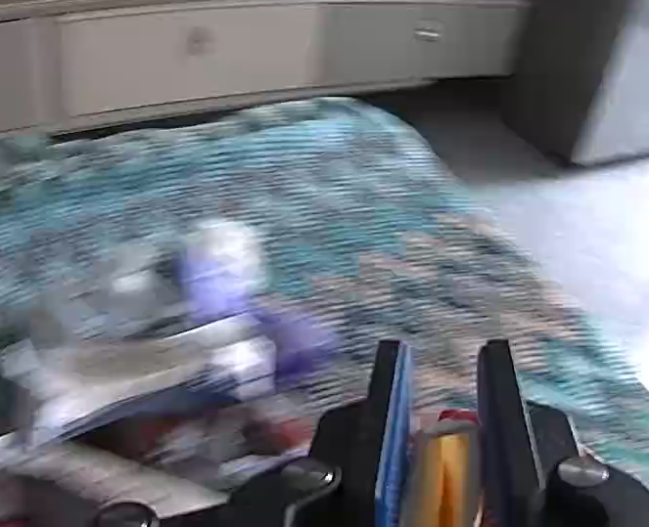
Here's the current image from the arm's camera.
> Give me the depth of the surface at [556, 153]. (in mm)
1497 millimeters.
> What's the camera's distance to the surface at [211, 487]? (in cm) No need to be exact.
28 centimeters.
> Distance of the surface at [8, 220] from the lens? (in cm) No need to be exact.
43 centimeters.
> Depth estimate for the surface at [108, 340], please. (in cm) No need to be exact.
31 centimeters.
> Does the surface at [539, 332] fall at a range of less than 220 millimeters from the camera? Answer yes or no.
No.
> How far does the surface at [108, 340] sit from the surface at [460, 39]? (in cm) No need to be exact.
136 centimeters.
